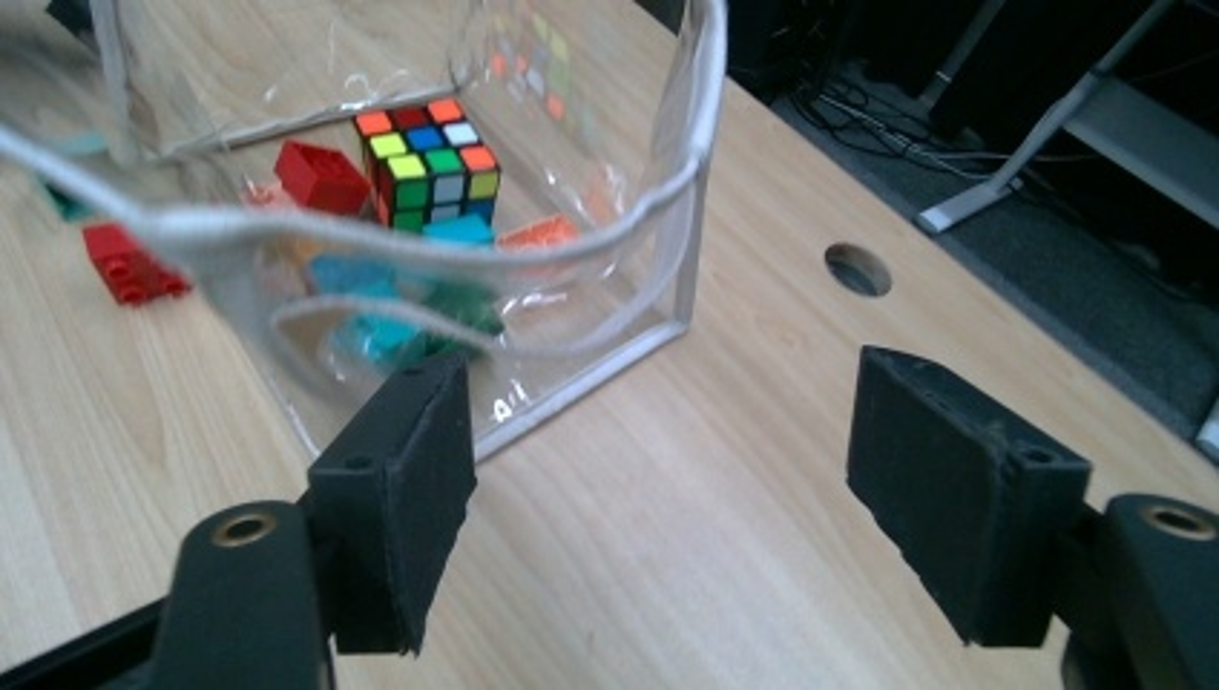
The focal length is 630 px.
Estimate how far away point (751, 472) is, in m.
0.31
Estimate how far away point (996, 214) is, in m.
1.73
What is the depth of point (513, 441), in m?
0.29
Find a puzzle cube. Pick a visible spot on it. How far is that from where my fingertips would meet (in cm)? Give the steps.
Where the fingertips would meet: pixel (658, 382), depth ~ 11.2 cm
Puzzle cube: pixel (429, 159), depth ~ 30.2 cm
Ahead = object depth - fingertip depth = 30.2 - 11.2 = 19.0 cm
Right of the fingertips ~ -9.5 cm
Down from the fingertips ~ -9.6 cm
Total distance = sqrt(ahead**2 + right**2 + down**2) = sqrt(19.0**2 + (-9.5)**2 + (-9.6)**2) = 23.3 cm
